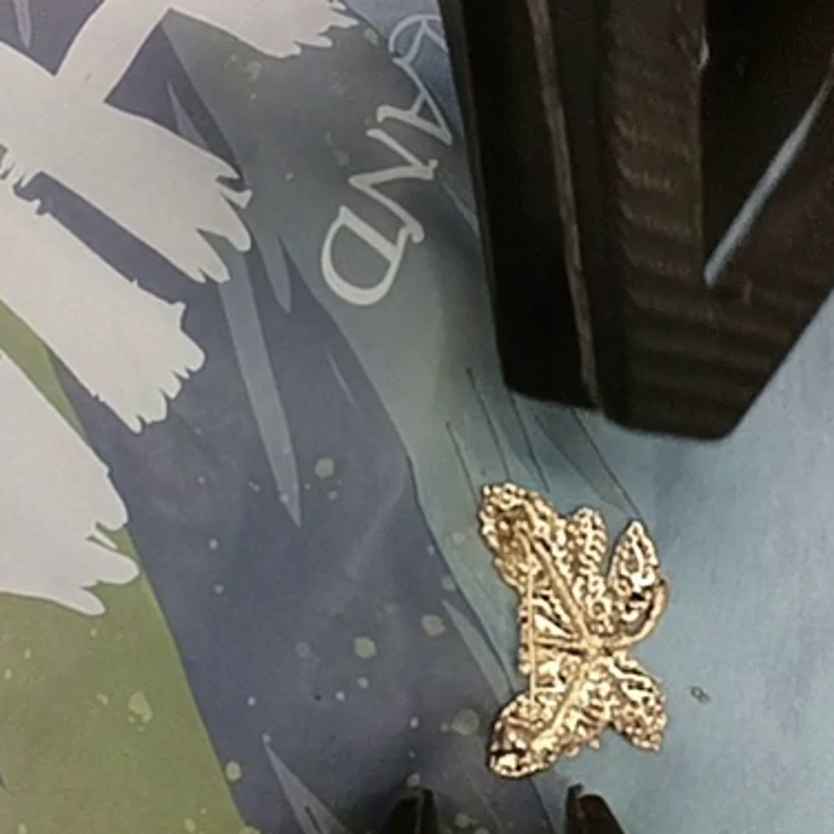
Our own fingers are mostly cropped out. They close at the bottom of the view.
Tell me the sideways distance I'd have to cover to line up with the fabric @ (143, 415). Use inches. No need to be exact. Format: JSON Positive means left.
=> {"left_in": 2}
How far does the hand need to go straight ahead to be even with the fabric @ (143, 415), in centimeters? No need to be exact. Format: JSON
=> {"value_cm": 4}
